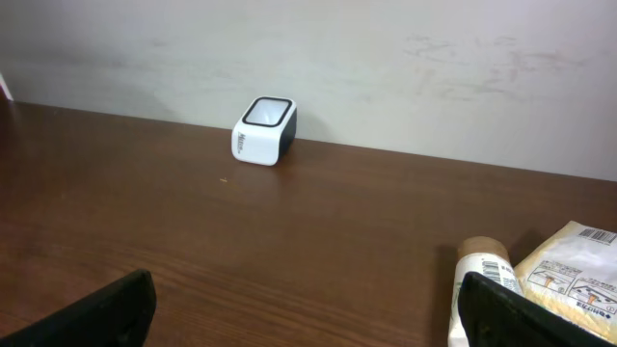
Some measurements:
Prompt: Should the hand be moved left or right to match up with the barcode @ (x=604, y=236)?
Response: right

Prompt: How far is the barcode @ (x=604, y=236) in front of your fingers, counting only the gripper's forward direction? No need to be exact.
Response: 0.18 metres

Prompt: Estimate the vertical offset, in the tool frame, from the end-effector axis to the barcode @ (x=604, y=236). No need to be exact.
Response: down 0.11 metres

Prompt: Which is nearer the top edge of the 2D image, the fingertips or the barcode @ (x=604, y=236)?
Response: the barcode @ (x=604, y=236)

